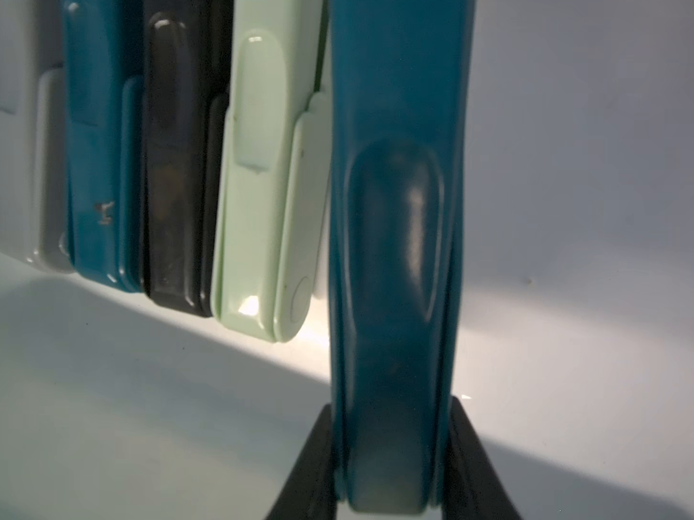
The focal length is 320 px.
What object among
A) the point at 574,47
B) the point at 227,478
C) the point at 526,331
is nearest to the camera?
the point at 574,47

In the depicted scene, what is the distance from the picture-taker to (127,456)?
0.15m

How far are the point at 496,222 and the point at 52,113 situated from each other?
0.15 meters

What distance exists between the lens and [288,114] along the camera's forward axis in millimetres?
90

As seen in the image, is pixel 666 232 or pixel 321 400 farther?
pixel 321 400

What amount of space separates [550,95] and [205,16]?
0.11 m

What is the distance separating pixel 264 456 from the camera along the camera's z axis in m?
0.15

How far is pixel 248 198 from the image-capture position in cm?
9.8

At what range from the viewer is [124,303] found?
16.9cm

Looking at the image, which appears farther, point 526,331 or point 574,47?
point 526,331

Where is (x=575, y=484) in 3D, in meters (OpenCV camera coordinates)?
(0.095, 0.086, 0.127)

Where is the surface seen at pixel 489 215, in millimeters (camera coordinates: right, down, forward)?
(52, -15, 113)

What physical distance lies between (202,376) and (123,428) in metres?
0.04

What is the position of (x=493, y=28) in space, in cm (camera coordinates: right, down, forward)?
(4.8, -7.1, 9.9)

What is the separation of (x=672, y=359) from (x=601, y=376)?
0.02m

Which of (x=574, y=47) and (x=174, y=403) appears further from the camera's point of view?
(x=174, y=403)

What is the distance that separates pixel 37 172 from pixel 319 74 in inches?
4.05

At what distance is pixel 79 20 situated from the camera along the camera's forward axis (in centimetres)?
9.8

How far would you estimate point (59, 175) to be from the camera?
0.12 m

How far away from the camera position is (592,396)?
11.7cm

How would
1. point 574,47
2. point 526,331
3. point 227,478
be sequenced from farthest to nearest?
1. point 227,478
2. point 526,331
3. point 574,47

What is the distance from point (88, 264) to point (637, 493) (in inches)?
8.73

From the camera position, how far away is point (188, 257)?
10.9cm
